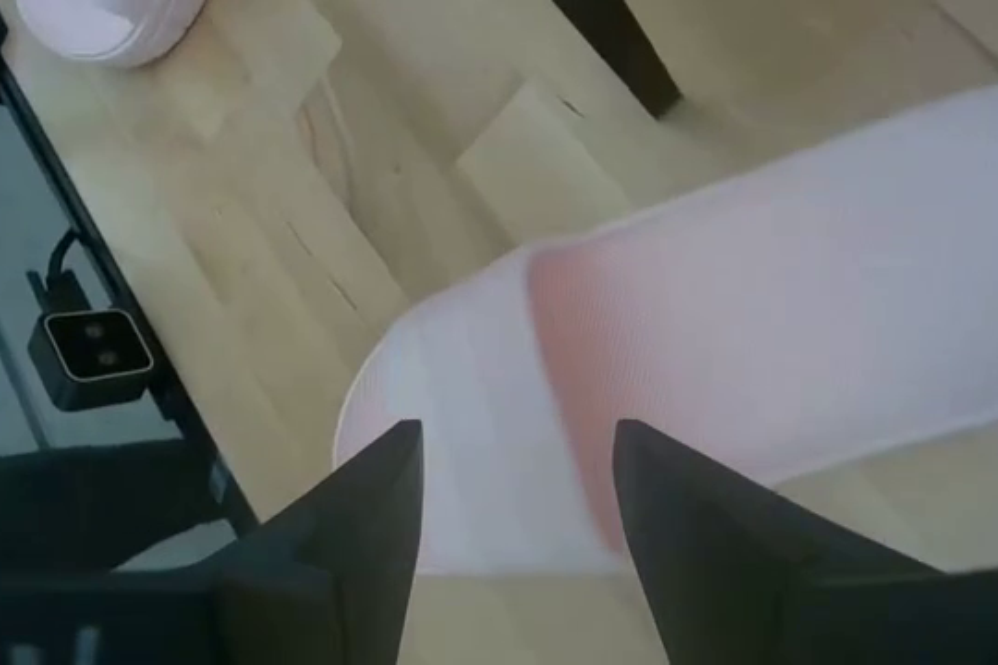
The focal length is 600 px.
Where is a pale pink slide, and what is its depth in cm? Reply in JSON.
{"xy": [810, 316], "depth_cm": 17.6}
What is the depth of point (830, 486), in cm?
18.4
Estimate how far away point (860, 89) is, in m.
0.171
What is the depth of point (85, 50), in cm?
31.3
